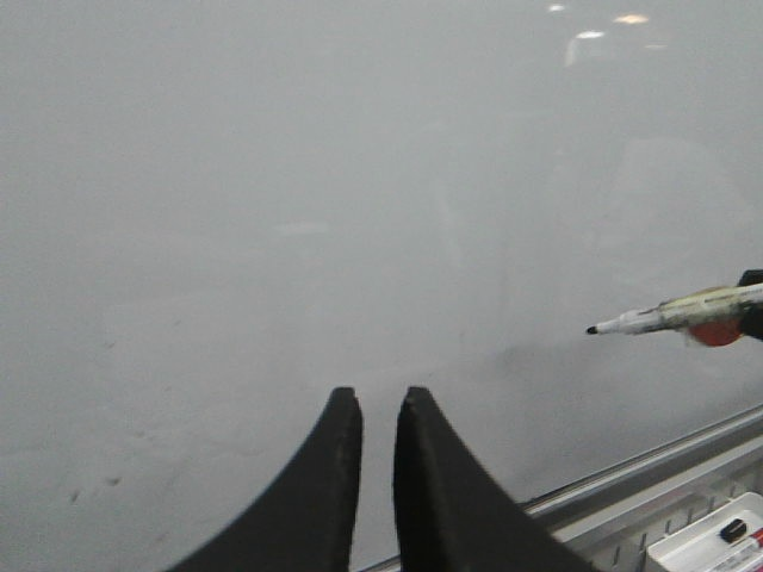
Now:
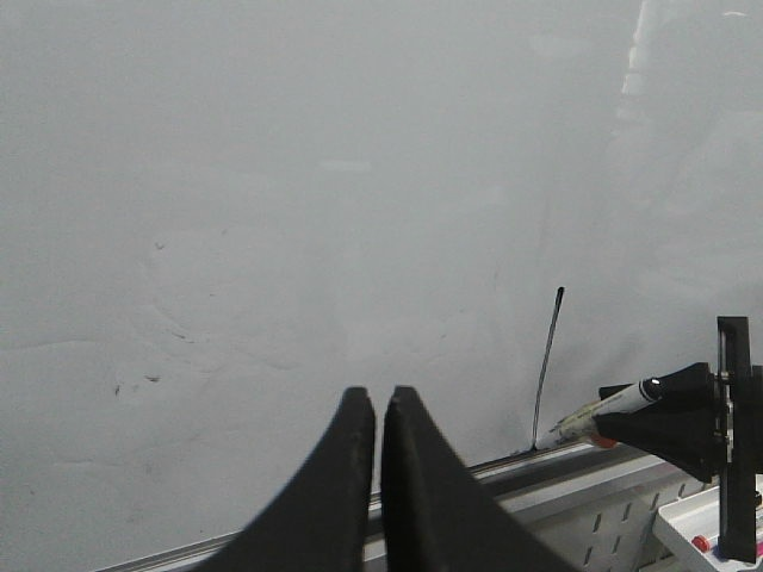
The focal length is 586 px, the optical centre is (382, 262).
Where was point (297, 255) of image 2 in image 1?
[258, 334]
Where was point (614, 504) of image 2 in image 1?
[604, 549]
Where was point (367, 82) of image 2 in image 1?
[315, 158]
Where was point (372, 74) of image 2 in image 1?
[319, 149]
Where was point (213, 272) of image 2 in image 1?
[171, 361]
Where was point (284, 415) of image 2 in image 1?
hidden
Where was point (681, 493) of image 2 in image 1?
[668, 530]
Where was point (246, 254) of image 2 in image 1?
[204, 339]
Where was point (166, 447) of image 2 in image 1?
[132, 553]
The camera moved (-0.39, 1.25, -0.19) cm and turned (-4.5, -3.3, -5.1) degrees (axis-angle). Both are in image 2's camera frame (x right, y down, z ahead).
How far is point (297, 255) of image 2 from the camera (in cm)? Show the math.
Match in image 1: (258, 334)
Lens distortion: small
With the camera's turn undone = (258, 334) rotated by (4.5, 3.3, 5.1) degrees = (290, 278)
Parallax in y = 278 - 255 = 23 px
Pixels from centre = 278 - 262 = 16 px
Depth = (focal length · move down - pixels from centre · move ahead) / parallax = (586 · 1.25 - 16 · (-0.19)) / 23 = (732.5 - (-3.04)) / 23 = 735.54 / 23 = 32.0 cm
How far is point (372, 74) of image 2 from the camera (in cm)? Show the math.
Match in image 1: (319, 149)
Lens distortion: small
With the camera's turn undone = (319, 149) rotated by (4.5, 3.3, 5.1) degrees = (365, 97)
Parallax in y = 97 - 74 = 23 px
Pixels from centre = 97 - 262 = -165 px
Depth = (focal length · move down - pixels from centre · move ahead) / parallax = (586 · 1.25 - (-165) · (-0.19)) / 23 = (732.5 - 31.35) / 23 = 701.15 / 23 = 30.5 cm
